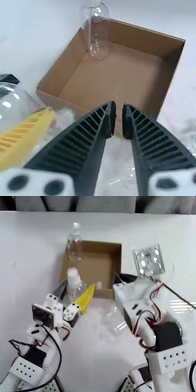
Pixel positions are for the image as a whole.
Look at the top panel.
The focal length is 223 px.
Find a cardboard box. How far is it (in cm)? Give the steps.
Pixel: (115, 74)
Endpoints: (64, 50), (165, 94)
Apparent size = sqrt((165 - 64)^2 + (94 - 50)^2) = 110 px
Physical size: about 15.9 cm
Depth = focal length * physical size / apparent size = 223 * 15.9 / 110 = 32.2 cm
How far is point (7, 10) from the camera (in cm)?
42.5
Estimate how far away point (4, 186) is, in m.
0.069
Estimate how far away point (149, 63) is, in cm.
36.0
